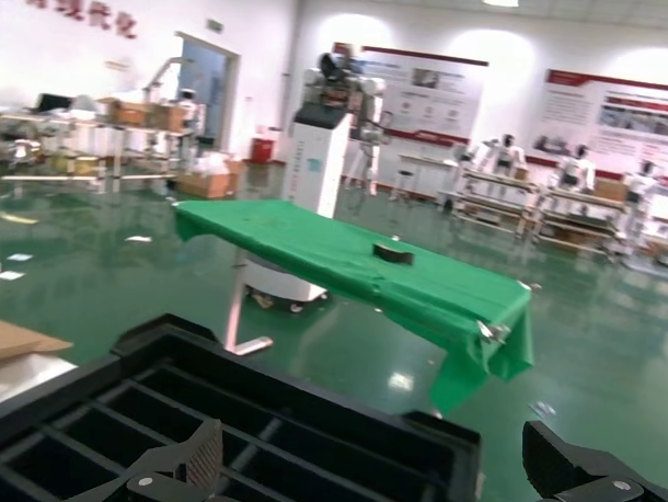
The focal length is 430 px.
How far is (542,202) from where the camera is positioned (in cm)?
590.8

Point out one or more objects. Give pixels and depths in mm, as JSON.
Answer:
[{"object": "black container", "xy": [262, 426], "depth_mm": 385}, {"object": "green-draped table", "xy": [359, 266], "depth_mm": 1271}, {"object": "glossy green floor", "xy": [87, 284], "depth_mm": 2426}]

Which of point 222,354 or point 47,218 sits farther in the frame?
point 47,218

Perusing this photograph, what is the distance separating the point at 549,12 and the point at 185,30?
5061mm

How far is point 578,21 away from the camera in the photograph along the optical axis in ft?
19.266

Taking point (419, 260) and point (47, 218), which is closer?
point (419, 260)

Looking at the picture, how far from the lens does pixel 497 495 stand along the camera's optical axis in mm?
1529

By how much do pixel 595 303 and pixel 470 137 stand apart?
10.738 feet

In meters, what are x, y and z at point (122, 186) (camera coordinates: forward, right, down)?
(4.767, -2.350, -0.710)

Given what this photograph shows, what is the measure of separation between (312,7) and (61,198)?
5.352 meters

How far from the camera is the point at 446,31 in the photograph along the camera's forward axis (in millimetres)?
6467

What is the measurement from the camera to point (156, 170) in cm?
531.3

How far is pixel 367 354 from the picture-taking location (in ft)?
7.465

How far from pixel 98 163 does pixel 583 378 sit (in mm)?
4609

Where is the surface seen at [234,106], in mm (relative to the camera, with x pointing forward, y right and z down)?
(6899, -1589, -2309)

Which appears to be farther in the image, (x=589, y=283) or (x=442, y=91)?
(x=442, y=91)

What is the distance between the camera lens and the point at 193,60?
236.00 inches

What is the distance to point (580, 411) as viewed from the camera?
7.074 feet
